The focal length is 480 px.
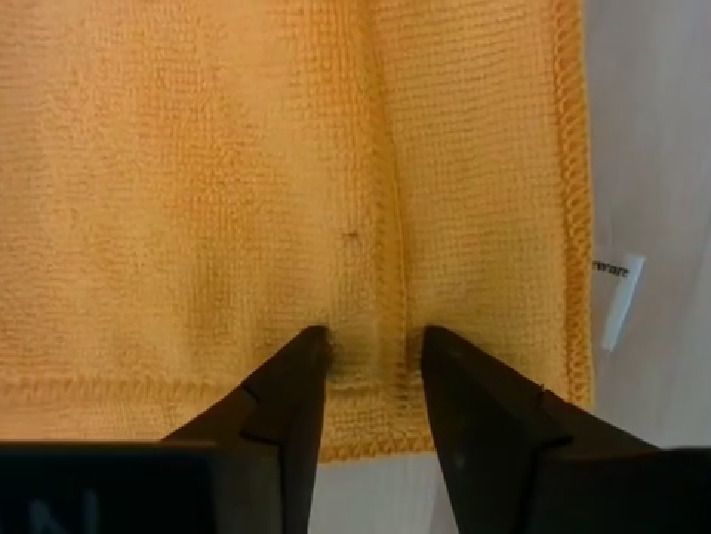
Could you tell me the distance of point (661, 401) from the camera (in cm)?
10.9

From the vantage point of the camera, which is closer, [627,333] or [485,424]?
[485,424]

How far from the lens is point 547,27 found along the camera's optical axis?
96 millimetres

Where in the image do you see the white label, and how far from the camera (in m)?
(613, 294), 0.107 m

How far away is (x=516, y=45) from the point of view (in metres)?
0.097

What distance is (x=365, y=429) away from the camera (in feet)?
0.359

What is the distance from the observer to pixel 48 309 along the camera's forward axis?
0.351 ft

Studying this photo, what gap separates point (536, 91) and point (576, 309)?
4.6cm

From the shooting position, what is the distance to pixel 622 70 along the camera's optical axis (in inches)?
3.95

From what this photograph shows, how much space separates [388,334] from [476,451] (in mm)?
32

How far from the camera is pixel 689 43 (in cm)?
9.9

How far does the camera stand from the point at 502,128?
0.099 metres

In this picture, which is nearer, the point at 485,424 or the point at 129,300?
the point at 485,424

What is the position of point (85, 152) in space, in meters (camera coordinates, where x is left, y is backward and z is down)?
(0.060, -0.104, -0.026)

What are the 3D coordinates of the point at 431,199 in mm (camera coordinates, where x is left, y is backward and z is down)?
(-16, -103, -14)

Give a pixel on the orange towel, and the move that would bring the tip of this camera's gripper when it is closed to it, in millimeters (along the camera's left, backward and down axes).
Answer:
[366,349], offset (2, 4, -2)

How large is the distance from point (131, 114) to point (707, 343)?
0.135 metres

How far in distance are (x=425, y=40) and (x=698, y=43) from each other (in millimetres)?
54
